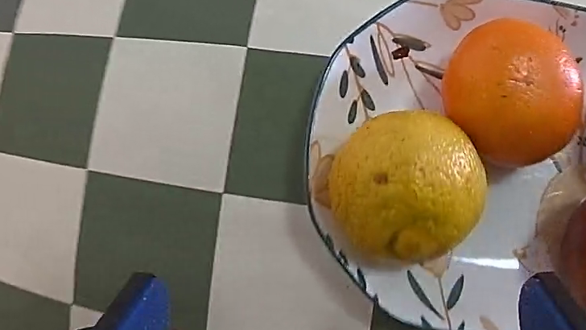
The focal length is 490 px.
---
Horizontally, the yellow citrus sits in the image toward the right.
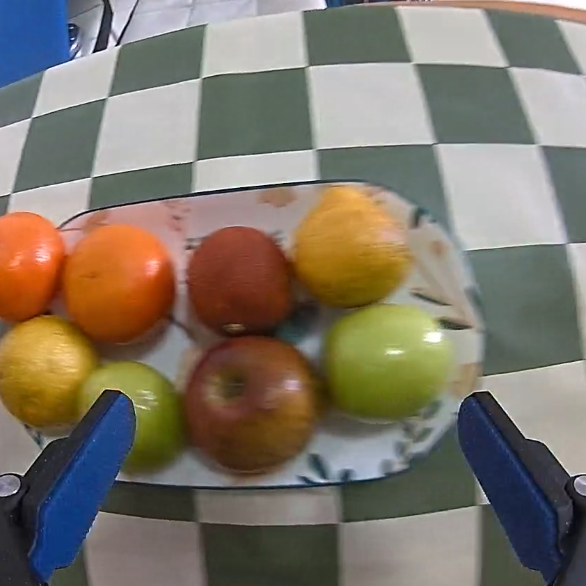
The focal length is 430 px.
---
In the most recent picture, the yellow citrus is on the left.
